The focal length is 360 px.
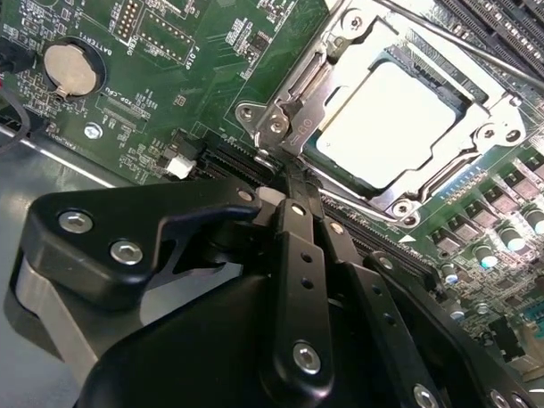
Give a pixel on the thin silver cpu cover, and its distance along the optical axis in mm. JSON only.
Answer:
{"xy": [330, 82], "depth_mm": 130}

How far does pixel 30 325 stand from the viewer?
0.250ft

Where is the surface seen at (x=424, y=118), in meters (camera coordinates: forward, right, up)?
(0.135, 0.058, 0.033)

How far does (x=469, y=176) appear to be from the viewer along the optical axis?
0.512 ft

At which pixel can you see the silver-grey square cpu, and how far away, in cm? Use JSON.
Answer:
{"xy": [389, 122], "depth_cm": 13.6}

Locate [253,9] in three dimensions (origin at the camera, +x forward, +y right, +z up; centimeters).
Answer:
(12.4, -0.6, 6.8)

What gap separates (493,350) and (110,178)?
0.239 m

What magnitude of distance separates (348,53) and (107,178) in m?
0.120

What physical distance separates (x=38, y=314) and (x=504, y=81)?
0.533 feet

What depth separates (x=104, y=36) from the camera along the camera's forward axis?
13.2 centimetres

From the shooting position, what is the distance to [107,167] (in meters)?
0.167

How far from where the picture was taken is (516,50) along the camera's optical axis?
0.404 feet

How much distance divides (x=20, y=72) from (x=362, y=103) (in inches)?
5.44

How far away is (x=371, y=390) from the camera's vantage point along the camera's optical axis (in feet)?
0.231

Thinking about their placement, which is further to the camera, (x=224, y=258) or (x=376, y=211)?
(x=376, y=211)

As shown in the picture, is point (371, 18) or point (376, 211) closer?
point (371, 18)

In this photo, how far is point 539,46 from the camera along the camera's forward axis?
12.2 centimetres

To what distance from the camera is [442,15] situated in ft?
0.391

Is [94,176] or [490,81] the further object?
[94,176]
